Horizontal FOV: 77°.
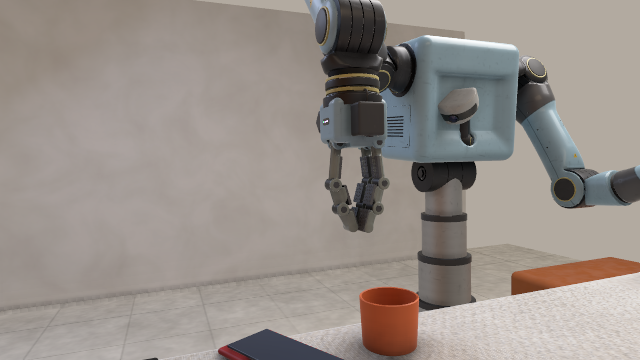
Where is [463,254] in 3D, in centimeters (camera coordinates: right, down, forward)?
(37.9, 19.7, 106.9)

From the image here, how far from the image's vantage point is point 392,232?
3772 millimetres

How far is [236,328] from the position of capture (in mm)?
2332

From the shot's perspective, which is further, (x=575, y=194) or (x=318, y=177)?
(x=318, y=177)

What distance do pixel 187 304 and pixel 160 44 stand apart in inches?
74.47

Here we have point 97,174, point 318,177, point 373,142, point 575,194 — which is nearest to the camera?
point 373,142

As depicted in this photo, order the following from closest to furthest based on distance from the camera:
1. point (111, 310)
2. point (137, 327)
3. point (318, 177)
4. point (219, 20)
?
point (137, 327) → point (111, 310) → point (219, 20) → point (318, 177)

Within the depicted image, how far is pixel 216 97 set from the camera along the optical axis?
316.3 cm

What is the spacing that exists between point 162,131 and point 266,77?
3.020 feet

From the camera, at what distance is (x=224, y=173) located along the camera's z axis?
3.204 m

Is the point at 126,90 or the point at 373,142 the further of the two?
the point at 126,90

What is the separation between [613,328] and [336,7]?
53.5 cm

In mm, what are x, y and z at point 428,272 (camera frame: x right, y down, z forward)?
(288, 246, 1075)

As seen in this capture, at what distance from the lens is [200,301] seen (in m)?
2.808

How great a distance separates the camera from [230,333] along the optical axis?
2.265m

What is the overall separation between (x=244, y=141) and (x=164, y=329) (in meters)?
1.515

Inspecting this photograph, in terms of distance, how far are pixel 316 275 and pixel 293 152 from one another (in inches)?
41.28

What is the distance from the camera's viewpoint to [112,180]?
9.586ft

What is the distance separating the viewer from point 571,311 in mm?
590

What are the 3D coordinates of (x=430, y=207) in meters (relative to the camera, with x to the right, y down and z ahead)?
(0.296, 0.074, 1.086)

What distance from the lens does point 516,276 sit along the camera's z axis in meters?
1.852

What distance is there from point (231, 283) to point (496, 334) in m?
2.920

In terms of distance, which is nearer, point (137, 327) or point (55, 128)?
point (137, 327)
